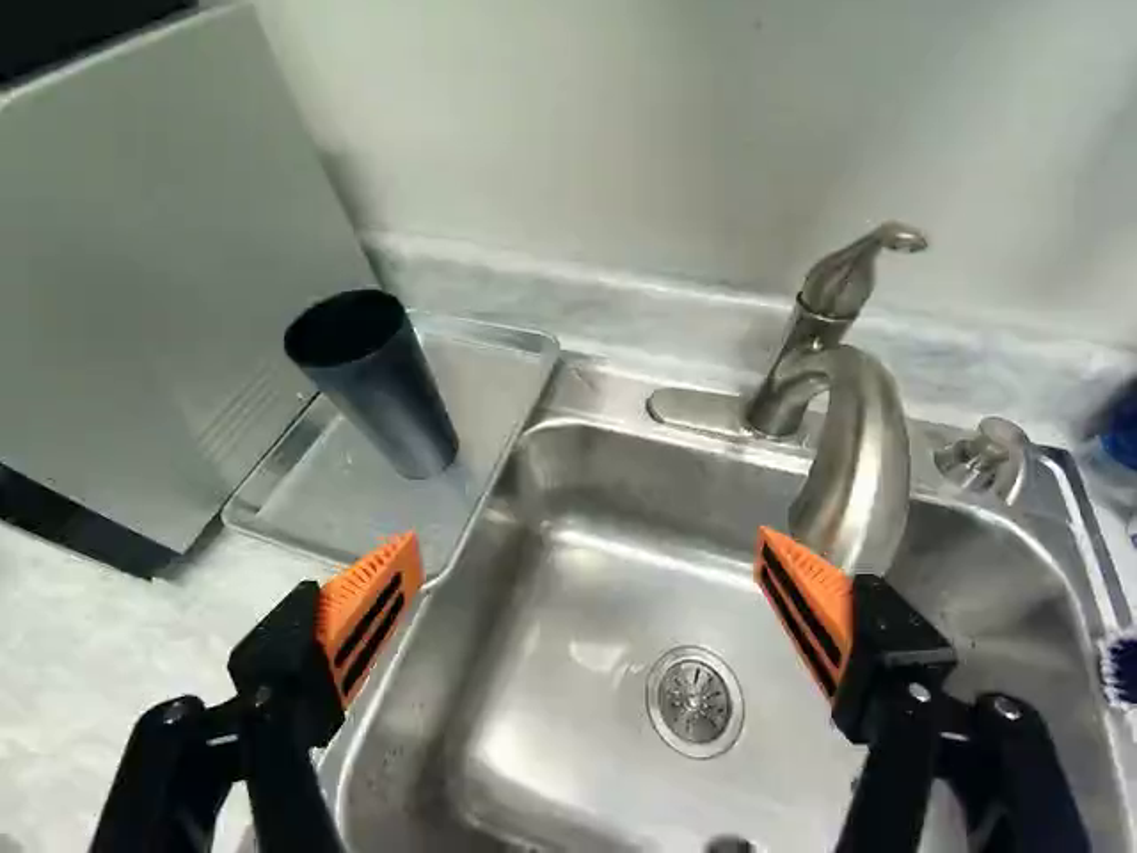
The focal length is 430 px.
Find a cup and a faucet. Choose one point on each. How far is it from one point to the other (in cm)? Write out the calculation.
Cup: pixel (377, 381), depth ≈ 31.4 cm
Faucet: pixel (858, 452), depth ≈ 20.4 cm
Offset in the image plane ≈ 28.9 cm
Depth offset = 31.4 - 20.4 = 11.0 cm
Distance = sqrt(offset in the image plane^2 + depth offset^2) = sqrt(28.9^2 + 11.0^2) = 30.9 cm
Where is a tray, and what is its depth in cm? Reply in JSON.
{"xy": [516, 336], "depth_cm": 52.8}
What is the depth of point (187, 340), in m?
0.330
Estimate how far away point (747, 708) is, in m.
0.499
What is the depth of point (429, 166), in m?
0.453
